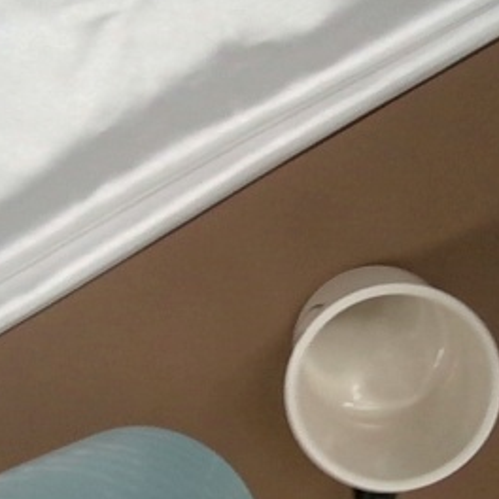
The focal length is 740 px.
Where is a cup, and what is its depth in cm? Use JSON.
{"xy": [395, 367], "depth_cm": 40.4}
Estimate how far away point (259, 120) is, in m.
0.36
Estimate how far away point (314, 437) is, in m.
0.33
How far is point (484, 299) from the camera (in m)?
0.40
